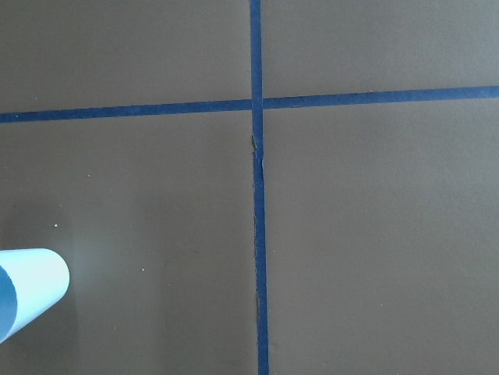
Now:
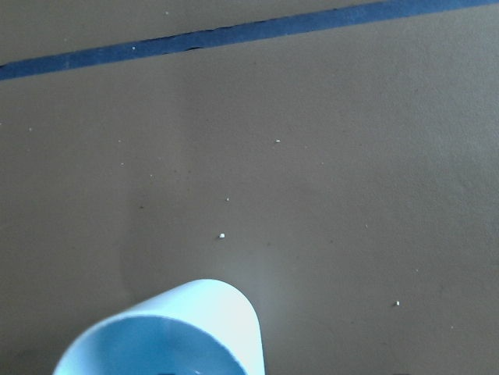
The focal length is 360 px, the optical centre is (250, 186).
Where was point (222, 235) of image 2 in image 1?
[55, 225]
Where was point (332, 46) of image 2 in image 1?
[120, 126]
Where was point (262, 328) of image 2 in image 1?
[72, 278]
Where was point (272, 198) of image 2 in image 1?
[83, 207]
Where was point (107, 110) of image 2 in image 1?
[0, 149]
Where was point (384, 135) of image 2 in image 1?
[143, 177]
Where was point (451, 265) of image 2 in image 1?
[171, 251]
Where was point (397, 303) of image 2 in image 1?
[142, 269]
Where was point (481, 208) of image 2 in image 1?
[188, 222]
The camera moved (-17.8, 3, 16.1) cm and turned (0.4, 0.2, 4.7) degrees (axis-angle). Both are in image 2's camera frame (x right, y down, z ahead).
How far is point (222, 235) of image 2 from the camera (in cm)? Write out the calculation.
Match in image 1: (55, 225)
Lens distortion: small
With the camera's turn undone = (55, 225) rotated by (-0.4, -0.2, -4.7) degrees = (57, 244)
Disparity in x = 57 - 222 = -165 px
Pixels from centre = 57 - 250 = -193 px
Depth = (focal length × move right - pixels from centre × move ahead) / disparity = (360 × (-17.8) - (-193) × 16.1) / (-165) = (-6408 - (-3107.3)) / (-165) = -3300.7 / (-165) = 20.0 cm
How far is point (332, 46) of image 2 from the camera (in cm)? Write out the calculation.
Match in image 1: (120, 126)
Lens distortion: small
With the camera's turn undone = (120, 126) rotated by (-0.4, -0.2, -4.7) degrees = (114, 139)
Disparity in x = 114 - 332 = -218 px
Pixels from centre = 114 - 250 = -136 px
Depth = (focal length × move right - pixels from centre × move ahead) / disparity = (360 × (-17.8) - (-136) × 16.1) / (-218) = (-6408 - (-2189.6)) / (-218) = -4218.4 / (-218) = 19.4 cm
